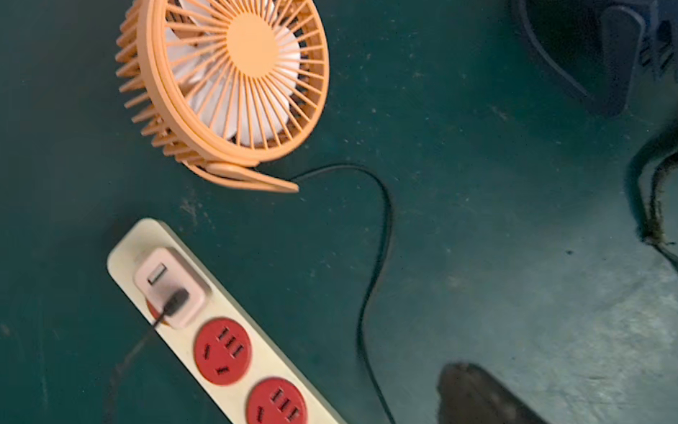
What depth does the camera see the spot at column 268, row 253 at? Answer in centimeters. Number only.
34.7

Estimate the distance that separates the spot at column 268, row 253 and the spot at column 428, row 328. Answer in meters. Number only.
0.111

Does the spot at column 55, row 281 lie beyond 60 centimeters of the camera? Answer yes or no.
No.

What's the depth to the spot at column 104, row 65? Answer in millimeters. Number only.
342

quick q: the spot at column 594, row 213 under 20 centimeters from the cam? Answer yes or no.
No.

